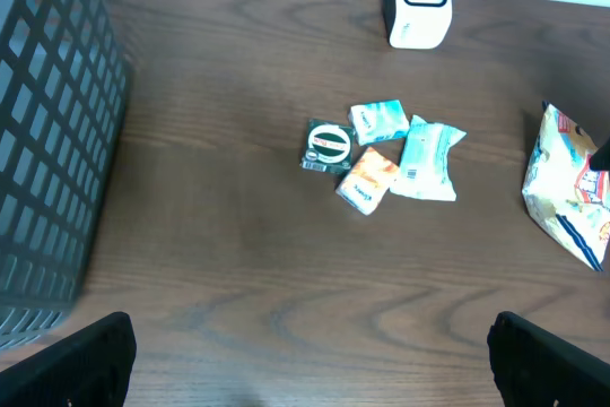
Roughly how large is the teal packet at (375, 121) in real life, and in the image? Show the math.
Actual span ≈ 7.5 cm
Endpoints: (354, 126), (406, 116)
Apparent span = √((406 − 354)² + (126 − 116)²) = 53 px
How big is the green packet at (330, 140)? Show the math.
Actual span ≈ 6.6 cm
Endpoints: (324, 171), (334, 123)
Apparent span = √((334 − 324)² + (171 − 123)²) = 49 px
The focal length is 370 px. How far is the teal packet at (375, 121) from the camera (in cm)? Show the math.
Depth = focal length × actual span ÷ apparent span = 370 × 7.5 ÷ 53 = 52.4 cm
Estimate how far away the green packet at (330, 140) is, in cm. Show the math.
Depth = focal length × actual span ÷ apparent span = 370 × 6.6 ÷ 49 = 49.8 cm
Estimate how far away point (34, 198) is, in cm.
27.0
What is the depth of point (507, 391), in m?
0.09
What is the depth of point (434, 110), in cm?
55.1
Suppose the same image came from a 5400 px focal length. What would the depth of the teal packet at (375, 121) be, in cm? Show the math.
Depth = focal length × actual span ÷ apparent span = 5400 × 7.5 ÷ 53 = 764.2 cm
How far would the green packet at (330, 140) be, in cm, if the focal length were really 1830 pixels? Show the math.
Depth = focal length × actual span ÷ apparent span = 1830 × 6.6 ÷ 49 = 246.5 cm
